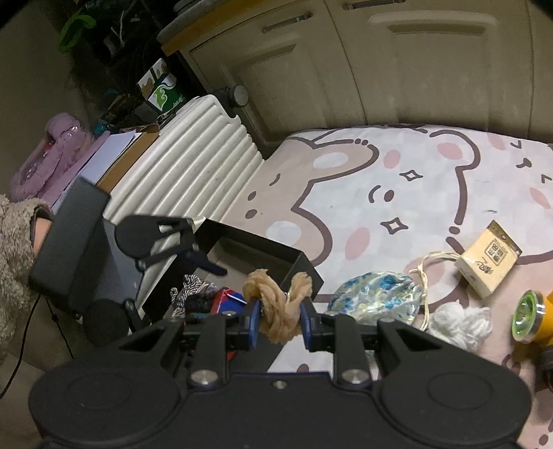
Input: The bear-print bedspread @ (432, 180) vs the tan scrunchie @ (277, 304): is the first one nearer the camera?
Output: No.
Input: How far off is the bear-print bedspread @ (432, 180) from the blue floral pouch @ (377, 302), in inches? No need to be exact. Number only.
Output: 9
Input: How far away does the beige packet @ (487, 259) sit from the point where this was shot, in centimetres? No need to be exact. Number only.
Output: 20
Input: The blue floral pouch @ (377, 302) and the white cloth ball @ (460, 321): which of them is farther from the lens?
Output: blue floral pouch
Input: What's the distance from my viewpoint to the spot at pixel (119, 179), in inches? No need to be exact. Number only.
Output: 13
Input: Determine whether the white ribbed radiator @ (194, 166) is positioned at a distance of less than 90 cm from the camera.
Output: Yes.
